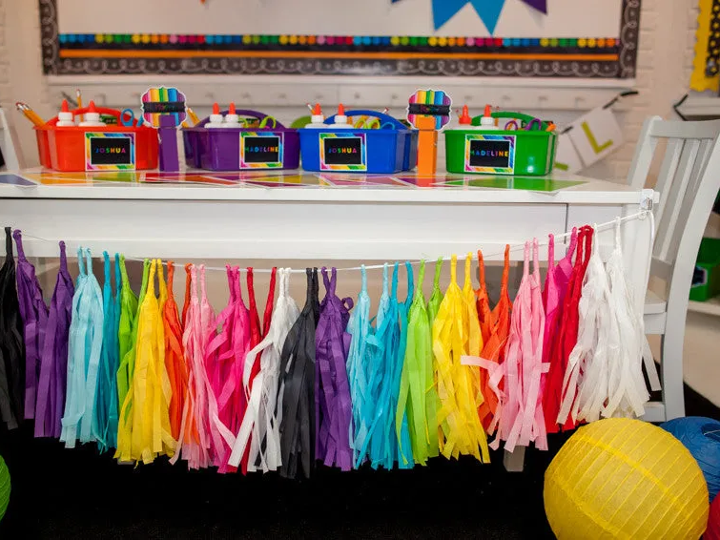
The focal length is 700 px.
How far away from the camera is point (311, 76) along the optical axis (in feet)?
10.4

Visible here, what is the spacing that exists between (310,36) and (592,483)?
8.09 ft

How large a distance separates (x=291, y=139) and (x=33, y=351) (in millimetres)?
793

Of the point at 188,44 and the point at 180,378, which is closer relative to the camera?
the point at 180,378

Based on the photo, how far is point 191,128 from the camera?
5.80 ft

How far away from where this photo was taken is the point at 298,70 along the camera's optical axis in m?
3.18

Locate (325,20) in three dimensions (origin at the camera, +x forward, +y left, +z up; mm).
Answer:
(3150, 155, 1121)

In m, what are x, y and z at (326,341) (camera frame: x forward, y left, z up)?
(1.42, 0.07, -0.14)

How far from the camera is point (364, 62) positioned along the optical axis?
126 inches

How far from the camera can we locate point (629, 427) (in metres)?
1.33

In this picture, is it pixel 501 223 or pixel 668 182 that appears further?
pixel 668 182

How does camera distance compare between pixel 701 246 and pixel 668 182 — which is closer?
pixel 668 182

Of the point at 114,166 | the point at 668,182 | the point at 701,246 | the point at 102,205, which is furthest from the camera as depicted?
the point at 701,246

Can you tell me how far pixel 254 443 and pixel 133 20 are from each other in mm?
2401

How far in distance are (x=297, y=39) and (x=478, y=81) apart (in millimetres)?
844

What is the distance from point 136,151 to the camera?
1.74m

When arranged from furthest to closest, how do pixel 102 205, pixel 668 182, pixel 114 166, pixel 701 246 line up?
1. pixel 701 246
2. pixel 668 182
3. pixel 114 166
4. pixel 102 205

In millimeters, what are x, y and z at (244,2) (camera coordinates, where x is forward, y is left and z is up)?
(3126, 516, 1196)

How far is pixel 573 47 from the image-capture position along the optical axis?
10.5ft

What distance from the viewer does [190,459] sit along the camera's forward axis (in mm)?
1463

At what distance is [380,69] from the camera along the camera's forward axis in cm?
320

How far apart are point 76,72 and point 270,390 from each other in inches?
93.4

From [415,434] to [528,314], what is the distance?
0.34 meters
